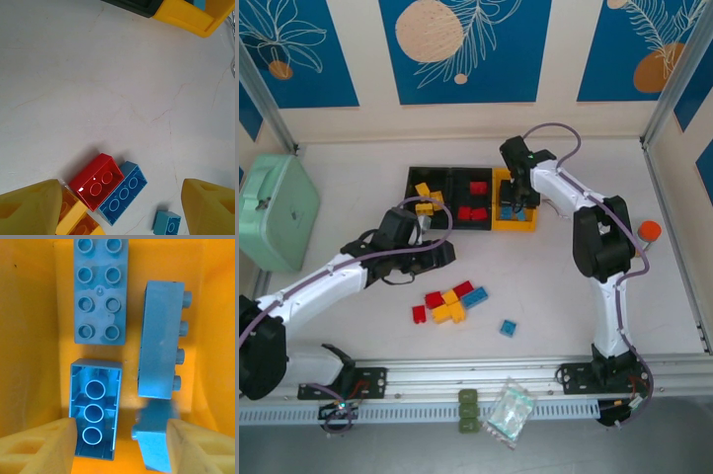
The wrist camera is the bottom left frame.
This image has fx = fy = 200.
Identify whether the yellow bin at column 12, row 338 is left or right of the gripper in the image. Left.
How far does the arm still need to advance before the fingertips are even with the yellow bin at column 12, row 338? 1.5 cm.
